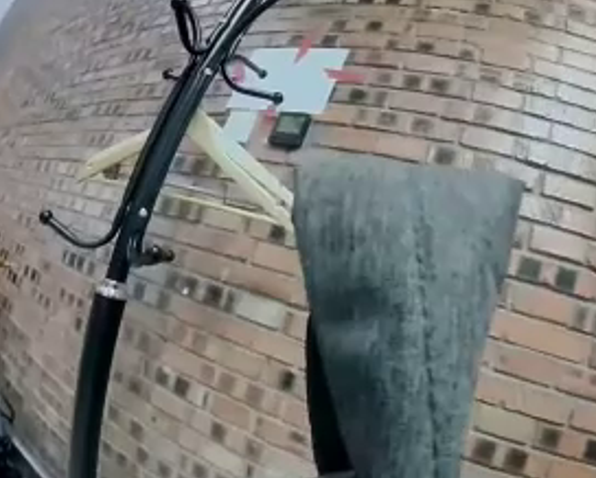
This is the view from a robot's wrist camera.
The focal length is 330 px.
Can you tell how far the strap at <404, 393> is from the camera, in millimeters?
About 66 mm

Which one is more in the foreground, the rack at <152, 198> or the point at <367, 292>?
The point at <367, 292>

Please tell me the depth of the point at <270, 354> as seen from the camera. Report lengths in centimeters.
About 68 cm

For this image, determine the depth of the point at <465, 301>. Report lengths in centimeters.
About 7 cm

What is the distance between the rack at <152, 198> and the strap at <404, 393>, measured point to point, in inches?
About 20 in

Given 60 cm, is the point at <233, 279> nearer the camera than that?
No

